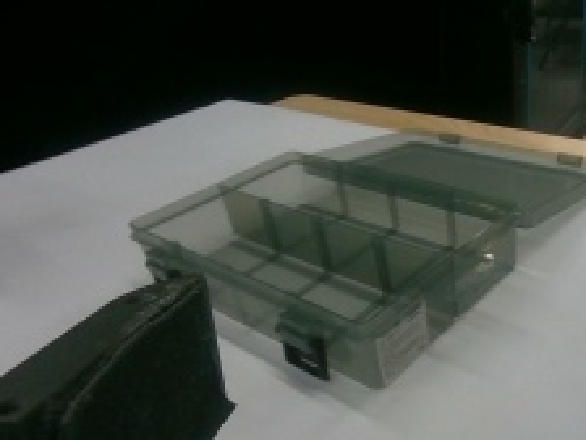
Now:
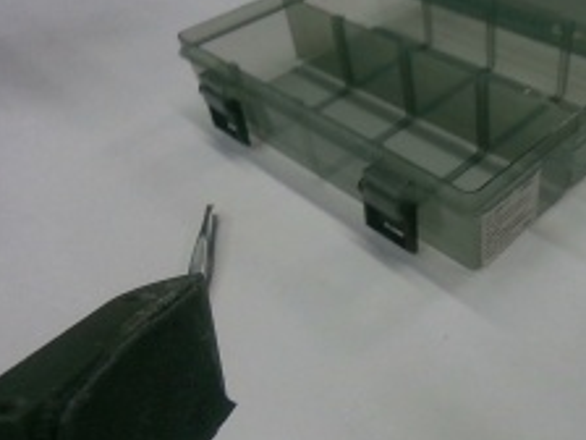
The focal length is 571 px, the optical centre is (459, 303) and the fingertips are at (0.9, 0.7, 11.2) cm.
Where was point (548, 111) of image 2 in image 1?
[440, 258]
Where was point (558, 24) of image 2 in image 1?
[442, 191]
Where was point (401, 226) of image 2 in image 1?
[313, 358]
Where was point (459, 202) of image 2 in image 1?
[355, 332]
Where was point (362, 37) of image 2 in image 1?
[285, 214]
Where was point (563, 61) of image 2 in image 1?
[450, 219]
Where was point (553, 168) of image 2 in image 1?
[436, 299]
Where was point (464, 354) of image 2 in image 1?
out of view
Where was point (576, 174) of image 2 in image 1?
[461, 304]
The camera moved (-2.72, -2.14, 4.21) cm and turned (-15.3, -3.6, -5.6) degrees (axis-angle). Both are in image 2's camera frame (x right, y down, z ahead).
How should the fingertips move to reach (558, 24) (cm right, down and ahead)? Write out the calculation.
Match in image 1: (442, 191)
Lens distortion: small
Corrected for the turn = (442, 191) rotated by (15.3, 3.6, 5.6) degrees = (498, 20)
Parallax in x = 498 - 558 = -60 px
Pixels from centre = 498 - 459 = 39 px
Depth = (focal length × move right - pixels from centre × move ahead) / parallax = (571 × (-2.72) - 39 × 4.21) / (-60) = (-1553.12 - 164.19) / (-60) = -1717.31 / (-60) = 28.6 cm
Right of the camera = (x - centre x) × depth / focal length = (558 - 459) × 28.6 / 571 = 5.0 cm
Down from the camera = (y - centre y) × depth / focal length = (24 - 303) × 28.6 / 571 = -14.0 cm
From the fingertips = (right, down, depth) - fingertips = (5.0, -14.0, 28.6) - (0.9, 0.7, 11.2) = (4.1, -14.7, 17.4) cm
Is that point where the fingertips would close? no
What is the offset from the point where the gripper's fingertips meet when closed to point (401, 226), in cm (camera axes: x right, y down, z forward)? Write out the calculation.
Match in image 1: (313, 358)
Lens distortion: small
Corrected for the turn = (313, 358) rotated by (15.3, 3.6, 5.6) degrees = (352, 192)
Parallax in x = 352 - 401 = -49 px
Pixels from centre = 352 - 459 = -107 px
Depth = (focal length × move right - pixels from centre × move ahead) / parallax = (571 × (-2.72) - (-107) × 4.21) / (-49) = (-1553.12 - (-450.47)) / (-49) = -1102.65 / (-49) = 22.5 cm
Right of the camera = (x - centre x) × depth / focal length = (401 - 459) × 22.5 / 571 = -2.3 cm
Down from the camera = (y - centre y) × depth / focal length = (226 - 303) × 22.5 / 571 = -3.0 cm
From the fingertips = (right, down, depth) - fingertips = (-2.3, -3.0, 22.5) - (0.9, 0.7, 11.2) = (-3.2, -3.7, 11.3) cm
Is that point where the fingertips would close? no
